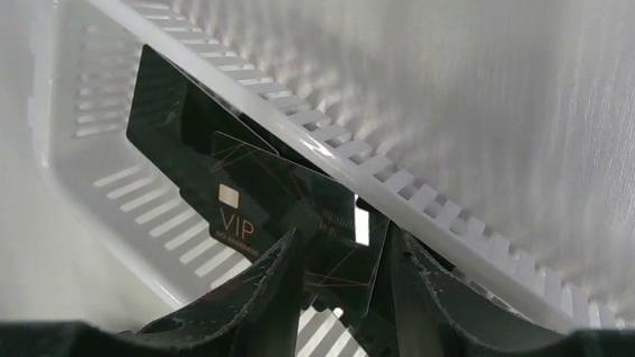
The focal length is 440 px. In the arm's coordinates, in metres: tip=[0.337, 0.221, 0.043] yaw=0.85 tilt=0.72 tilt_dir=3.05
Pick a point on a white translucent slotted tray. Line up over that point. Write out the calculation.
White translucent slotted tray: pixel (87, 41)
Where the gripper would land: (373, 219)
Gap right in the image: about -0.126 m
Gap up in the image: about 0.063 m
Image right, in the arm's axes = (cos(yaw), sin(yaw)) = (cos(0.85), sin(0.85)) = (0.660, 0.751)
Image up, in the arm's axes = (-sin(yaw), cos(yaw)) = (-0.751, 0.660)
Move = gap right * image right + gap up * image up = -0.126 * (0.660, 0.751) + 0.063 * (-0.751, 0.660) = (-0.130, -0.053) m
New position = tip + move = (0.337, 0.221) + (-0.130, -0.053) = (0.207, 0.168) m
Distance to move = sqrt((-0.130)^2 + (-0.053)^2) = 0.140 m
Lined up before the move (within 0.02 m)? 0.140 >= 0.02, so no
